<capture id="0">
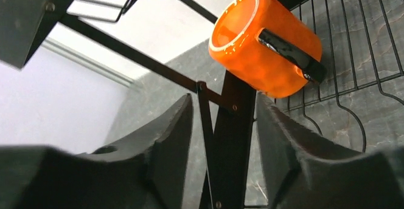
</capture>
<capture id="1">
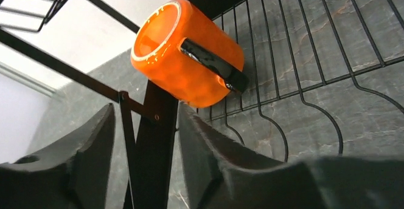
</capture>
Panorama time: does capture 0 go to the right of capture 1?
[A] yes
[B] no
B

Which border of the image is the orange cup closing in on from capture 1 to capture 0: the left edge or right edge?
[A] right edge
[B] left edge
A

